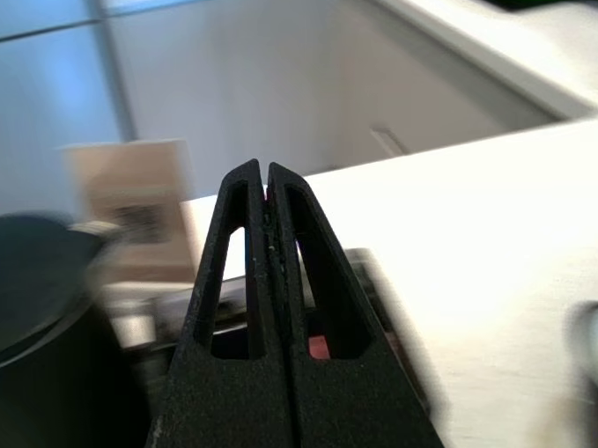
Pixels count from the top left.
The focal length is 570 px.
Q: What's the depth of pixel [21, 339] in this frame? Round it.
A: about 24cm
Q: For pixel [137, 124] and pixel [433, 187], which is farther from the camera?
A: pixel [137, 124]
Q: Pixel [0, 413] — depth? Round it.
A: about 25cm
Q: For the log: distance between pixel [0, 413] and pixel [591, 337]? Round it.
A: about 32cm
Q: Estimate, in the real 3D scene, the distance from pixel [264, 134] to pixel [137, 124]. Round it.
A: about 44cm
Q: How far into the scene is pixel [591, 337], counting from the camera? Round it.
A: about 35cm
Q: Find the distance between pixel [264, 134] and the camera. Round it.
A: about 199cm
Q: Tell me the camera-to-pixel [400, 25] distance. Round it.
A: about 128cm
